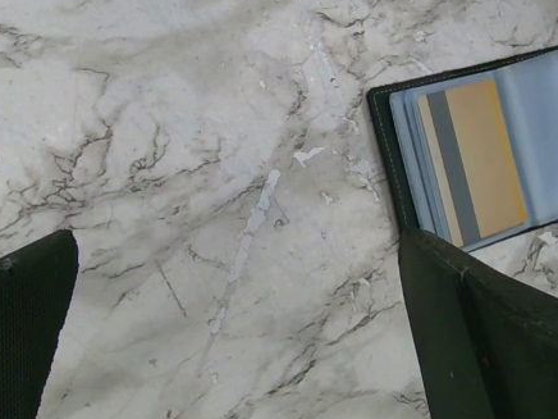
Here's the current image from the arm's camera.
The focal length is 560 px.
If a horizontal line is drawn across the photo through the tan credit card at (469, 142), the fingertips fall below it.
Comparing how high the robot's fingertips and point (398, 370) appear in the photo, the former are higher.
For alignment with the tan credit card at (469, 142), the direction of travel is right.
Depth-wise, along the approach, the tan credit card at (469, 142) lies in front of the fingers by 13.0 cm.
